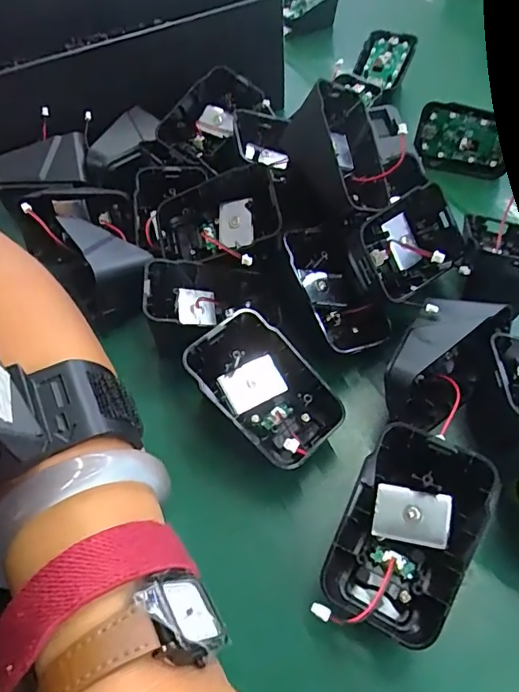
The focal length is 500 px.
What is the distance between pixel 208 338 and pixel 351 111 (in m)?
0.151

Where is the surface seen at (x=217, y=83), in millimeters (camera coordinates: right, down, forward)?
(-28, -174, 335)

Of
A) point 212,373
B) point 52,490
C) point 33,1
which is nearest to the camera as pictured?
point 52,490

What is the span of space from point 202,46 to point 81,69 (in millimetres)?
92

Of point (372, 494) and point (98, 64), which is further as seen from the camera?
point (98, 64)

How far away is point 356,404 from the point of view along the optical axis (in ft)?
0.820

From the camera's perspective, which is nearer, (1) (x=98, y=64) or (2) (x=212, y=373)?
(2) (x=212, y=373)

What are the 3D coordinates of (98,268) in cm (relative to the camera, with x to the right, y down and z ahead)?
(-8.3, -4.0, 26.1)

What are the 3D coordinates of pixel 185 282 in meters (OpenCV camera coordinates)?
(-0.039, -0.034, 0.267)

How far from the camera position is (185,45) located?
14.26 inches

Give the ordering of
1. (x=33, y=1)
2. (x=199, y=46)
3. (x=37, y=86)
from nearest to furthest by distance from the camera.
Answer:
(x=37, y=86) < (x=199, y=46) < (x=33, y=1)

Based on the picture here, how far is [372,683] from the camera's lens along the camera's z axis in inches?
7.33

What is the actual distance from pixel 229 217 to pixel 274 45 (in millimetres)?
193

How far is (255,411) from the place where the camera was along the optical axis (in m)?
0.231

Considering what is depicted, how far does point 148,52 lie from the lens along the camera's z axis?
1.150 feet

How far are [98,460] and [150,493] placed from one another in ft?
0.083

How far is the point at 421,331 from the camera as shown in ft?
0.745

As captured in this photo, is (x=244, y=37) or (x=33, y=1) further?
(x=33, y=1)

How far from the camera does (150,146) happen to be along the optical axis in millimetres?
324

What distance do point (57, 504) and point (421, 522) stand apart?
0.427ft

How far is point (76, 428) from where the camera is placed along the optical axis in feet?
0.580

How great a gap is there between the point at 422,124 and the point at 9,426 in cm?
35.2

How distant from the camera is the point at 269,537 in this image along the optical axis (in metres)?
0.219
